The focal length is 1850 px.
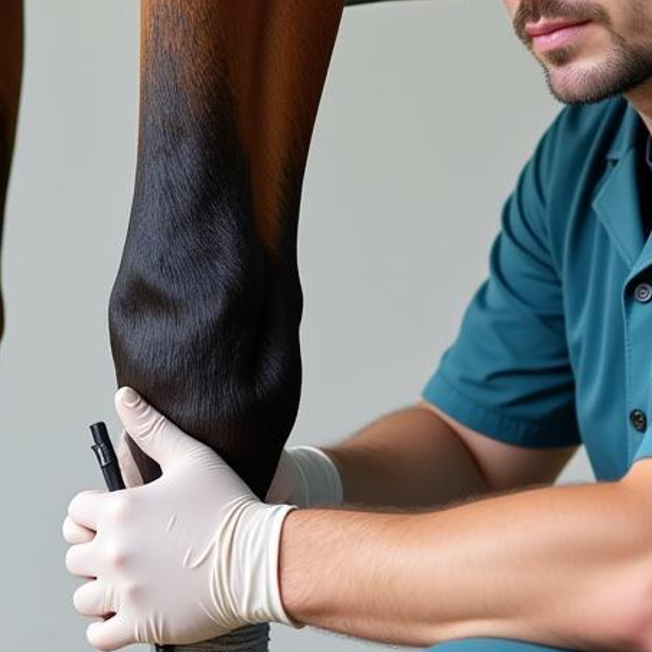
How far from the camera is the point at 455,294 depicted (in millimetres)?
2623

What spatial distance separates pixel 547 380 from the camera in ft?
4.51

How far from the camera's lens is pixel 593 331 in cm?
127

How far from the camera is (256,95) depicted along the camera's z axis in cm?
101

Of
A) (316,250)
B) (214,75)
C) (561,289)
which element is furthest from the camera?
(316,250)

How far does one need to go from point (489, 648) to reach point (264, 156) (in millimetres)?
289

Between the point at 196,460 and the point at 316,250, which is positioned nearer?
the point at 196,460

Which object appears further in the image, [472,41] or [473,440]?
[472,41]

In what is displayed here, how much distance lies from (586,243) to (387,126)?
136cm

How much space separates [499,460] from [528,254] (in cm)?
16

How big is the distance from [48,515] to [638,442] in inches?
61.5

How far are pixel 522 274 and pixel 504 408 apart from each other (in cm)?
10

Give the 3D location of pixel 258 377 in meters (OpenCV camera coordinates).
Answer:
(-0.04, 0.03, 1.03)

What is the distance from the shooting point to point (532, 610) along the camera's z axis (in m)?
0.95

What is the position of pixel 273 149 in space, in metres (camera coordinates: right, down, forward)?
(-0.03, -0.10, 1.02)

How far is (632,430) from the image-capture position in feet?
3.89

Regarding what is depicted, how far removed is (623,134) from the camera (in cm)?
125

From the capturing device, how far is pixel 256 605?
100 centimetres

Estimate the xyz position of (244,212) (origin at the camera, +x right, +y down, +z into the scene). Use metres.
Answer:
(-0.04, -0.06, 1.01)

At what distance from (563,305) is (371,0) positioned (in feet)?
0.93

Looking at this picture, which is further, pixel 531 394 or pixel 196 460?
pixel 531 394

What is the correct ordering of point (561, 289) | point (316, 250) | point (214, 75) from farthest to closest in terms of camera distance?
point (316, 250) → point (561, 289) → point (214, 75)

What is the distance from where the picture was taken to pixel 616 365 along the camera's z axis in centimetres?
124
